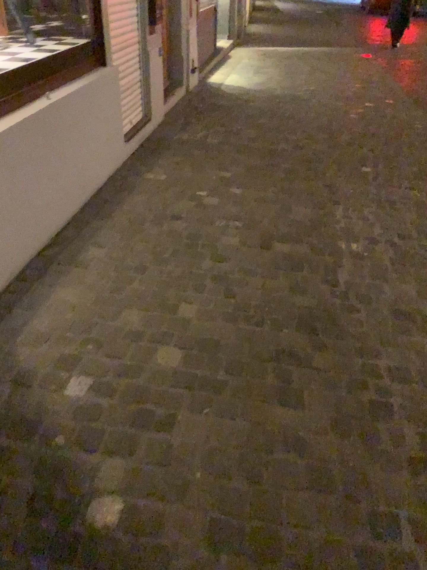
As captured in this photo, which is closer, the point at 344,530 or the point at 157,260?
the point at 344,530

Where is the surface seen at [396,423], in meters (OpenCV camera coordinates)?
(0.63, 0.50, 1.62)

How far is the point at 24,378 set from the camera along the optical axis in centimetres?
166

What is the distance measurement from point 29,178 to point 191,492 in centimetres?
162

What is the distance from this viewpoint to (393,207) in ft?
10.5

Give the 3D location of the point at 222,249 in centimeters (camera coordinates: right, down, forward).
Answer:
(5, -16, 256)

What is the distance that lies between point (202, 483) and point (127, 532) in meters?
0.25

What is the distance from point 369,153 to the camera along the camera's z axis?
418 centimetres

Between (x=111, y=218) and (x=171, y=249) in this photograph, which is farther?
(x=111, y=218)

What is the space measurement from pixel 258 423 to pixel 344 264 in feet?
4.05

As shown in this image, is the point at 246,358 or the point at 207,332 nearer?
the point at 246,358

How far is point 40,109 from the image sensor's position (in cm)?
229

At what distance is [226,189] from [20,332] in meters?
1.85

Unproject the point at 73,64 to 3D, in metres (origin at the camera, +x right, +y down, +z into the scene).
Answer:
(-0.84, -1.28, 2.81)

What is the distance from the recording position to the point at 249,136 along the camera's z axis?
4.43m

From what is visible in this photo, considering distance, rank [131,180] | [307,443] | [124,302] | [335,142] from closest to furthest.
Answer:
[307,443] → [124,302] → [131,180] → [335,142]

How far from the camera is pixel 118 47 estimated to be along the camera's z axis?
3287 millimetres

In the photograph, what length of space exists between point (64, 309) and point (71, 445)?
2.35ft

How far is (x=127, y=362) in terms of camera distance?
1766 mm

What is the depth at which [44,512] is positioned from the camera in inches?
49.7

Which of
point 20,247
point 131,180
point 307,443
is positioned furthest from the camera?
point 131,180

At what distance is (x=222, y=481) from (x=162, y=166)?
265 centimetres

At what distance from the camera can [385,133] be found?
4.74m
